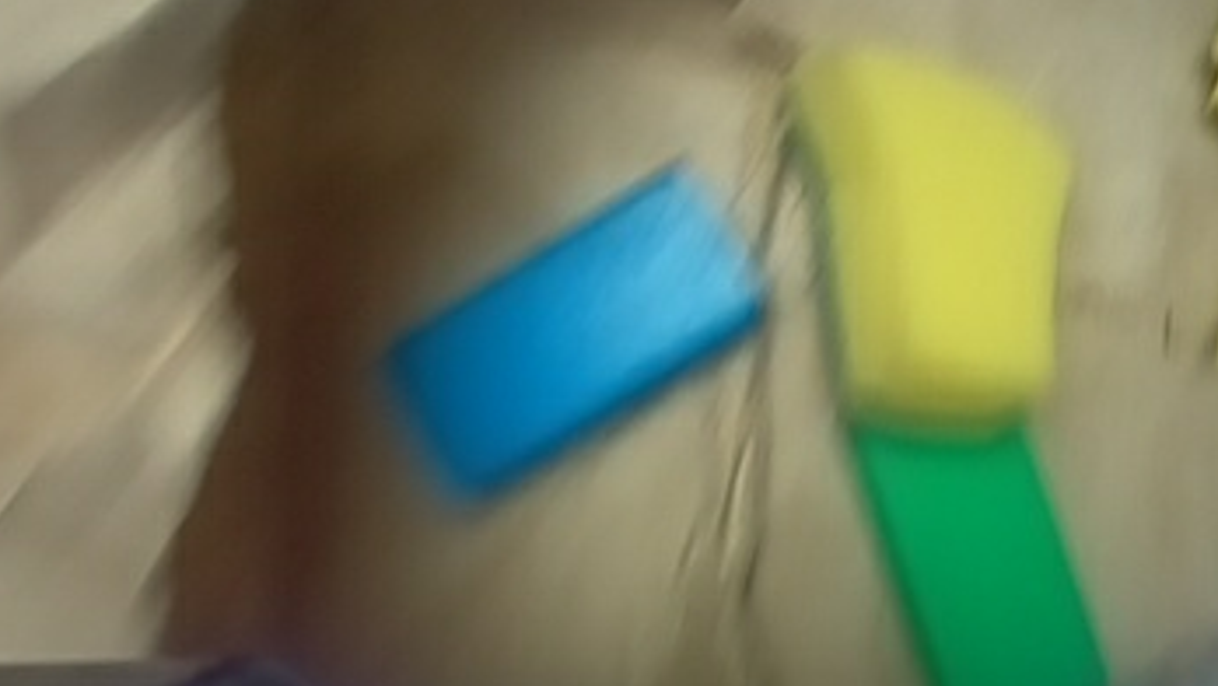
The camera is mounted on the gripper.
If this photo were placed immediately to the left of another photo, would the green sponge @ x=960, y=505 be closer to the join than to this photo's outer edge?
yes
Would a gripper entering from the left border of the photo reach the yellow sponge @ x=946, y=176 sooner than one entering from the right border?
no
